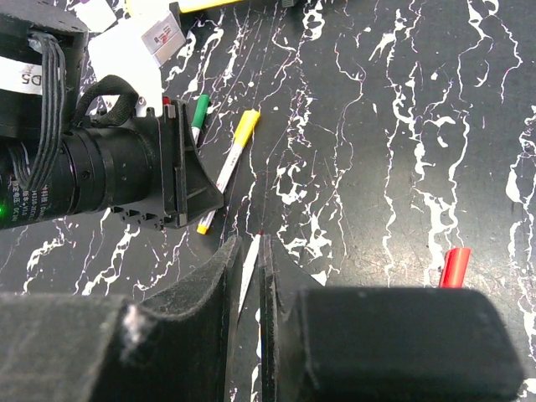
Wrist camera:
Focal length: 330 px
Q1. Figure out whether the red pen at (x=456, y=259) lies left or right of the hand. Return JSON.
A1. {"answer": "right"}

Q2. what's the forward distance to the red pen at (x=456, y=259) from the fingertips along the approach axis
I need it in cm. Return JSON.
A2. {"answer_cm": 4.0}

